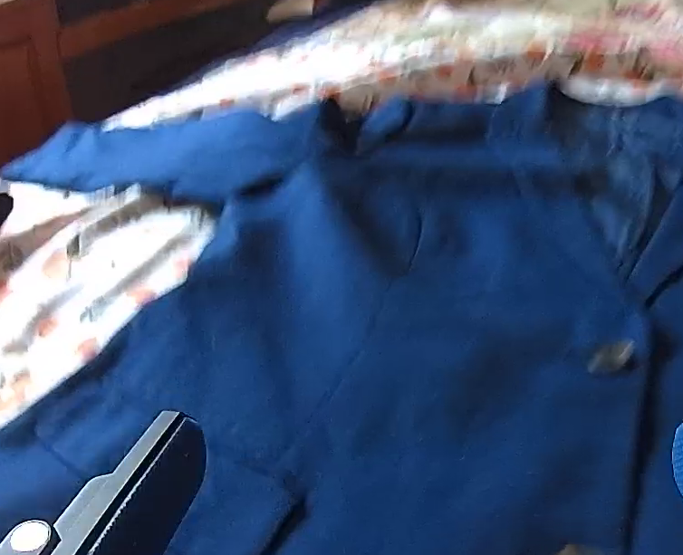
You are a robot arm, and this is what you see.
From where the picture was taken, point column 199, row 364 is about 26cm away.
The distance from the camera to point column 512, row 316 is 26cm.
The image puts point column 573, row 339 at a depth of 23cm.
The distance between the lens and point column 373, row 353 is 25cm.
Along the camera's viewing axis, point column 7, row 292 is 36cm out.
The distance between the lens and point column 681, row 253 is 27cm.
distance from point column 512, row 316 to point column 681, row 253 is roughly 11cm
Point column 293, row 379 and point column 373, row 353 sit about 4cm from each other.
